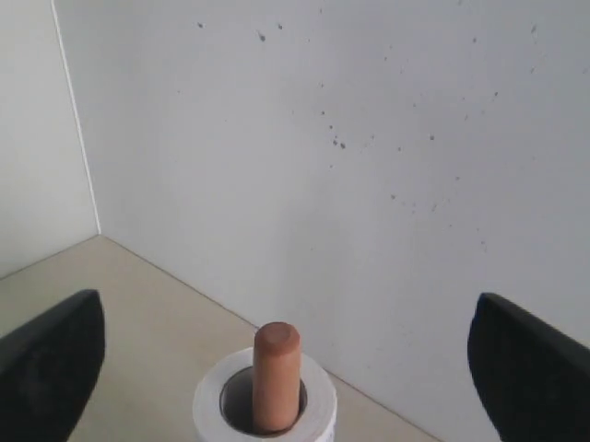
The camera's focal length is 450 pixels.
Do the fingers need to come up or go down in the wrist cam's view to aim at the paper towel roll? Use a full sentence.
Answer:
For the fingers to point right at the paper towel roll, the wrist-cam view says move down.
please estimate depth for the paper towel roll
(in cm) Use a full sentence.
Answer:
The camera depth at the paper towel roll is 25.3 cm.
Estimate how far the paper towel roll sits to the left or right of the gripper tips. (in cm) Use a full sentence.
Answer:
The left-right offset of the paper towel roll with respect to the end effector is 3.8 cm to the left.
